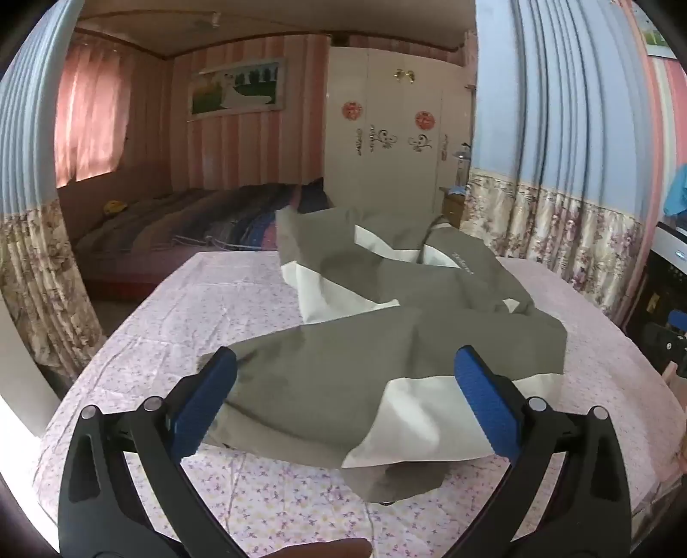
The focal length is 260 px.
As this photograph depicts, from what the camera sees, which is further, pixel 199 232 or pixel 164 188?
pixel 164 188

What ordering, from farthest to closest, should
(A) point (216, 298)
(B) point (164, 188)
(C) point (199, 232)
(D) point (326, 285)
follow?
1. (B) point (164, 188)
2. (C) point (199, 232)
3. (A) point (216, 298)
4. (D) point (326, 285)

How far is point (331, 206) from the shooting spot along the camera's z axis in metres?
2.768

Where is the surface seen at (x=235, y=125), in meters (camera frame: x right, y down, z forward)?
(-1.391, -1.918, 2.786)

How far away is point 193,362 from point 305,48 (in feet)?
11.804

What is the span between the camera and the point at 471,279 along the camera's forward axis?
1.107ft

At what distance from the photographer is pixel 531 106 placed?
0.502 m

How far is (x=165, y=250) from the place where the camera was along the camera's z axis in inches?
54.28

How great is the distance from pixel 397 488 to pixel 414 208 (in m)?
2.919

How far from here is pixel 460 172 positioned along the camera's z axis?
2.550 meters

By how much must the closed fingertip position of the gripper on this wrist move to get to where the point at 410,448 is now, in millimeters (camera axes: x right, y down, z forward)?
(44, 79, 12)

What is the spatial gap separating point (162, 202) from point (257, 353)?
2846 millimetres

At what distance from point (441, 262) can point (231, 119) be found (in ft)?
11.339

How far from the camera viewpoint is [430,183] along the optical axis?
8.842 feet

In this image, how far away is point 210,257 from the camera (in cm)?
62.6

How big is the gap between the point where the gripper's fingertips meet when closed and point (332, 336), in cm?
13.3

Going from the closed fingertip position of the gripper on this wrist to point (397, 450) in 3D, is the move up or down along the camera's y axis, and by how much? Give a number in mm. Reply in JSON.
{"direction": "down", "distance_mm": 80}

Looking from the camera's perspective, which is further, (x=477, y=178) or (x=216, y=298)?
(x=477, y=178)

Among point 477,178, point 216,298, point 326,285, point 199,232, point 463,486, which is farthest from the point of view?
point 199,232

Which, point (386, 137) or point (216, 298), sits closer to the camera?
point (216, 298)

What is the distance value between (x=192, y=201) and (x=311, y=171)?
1522 mm

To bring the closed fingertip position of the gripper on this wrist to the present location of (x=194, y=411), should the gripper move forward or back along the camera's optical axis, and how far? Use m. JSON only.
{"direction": "back", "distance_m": 0.063}

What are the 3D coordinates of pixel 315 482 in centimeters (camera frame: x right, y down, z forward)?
(-2.6, 18.7, 18.5)

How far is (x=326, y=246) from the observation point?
1.233ft

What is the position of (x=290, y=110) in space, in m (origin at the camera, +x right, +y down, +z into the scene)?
(-0.671, -2.028, 2.772)

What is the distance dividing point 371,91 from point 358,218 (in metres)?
2.540

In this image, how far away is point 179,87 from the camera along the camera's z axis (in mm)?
2393
